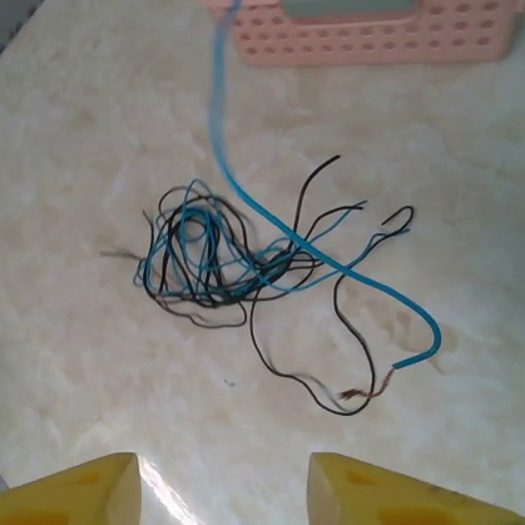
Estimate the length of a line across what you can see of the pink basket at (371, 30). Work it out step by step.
Actual span ≈ 18.1 cm
Edges: (233, 26), (516, 26)
Span in the image = 516 − 233 = 283 px
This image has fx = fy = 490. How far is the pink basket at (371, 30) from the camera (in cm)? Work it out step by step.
Depth = focal length × actual span ÷ span in the image = 490 × 18.1 ÷ 283 = 31.3 cm
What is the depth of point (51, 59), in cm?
49.5
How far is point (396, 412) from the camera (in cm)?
29.5
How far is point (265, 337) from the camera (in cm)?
33.7
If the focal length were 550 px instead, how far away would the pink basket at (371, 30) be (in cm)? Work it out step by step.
Depth = focal length × actual span ÷ span in the image = 550 × 18.1 ÷ 283 = 35.2 cm
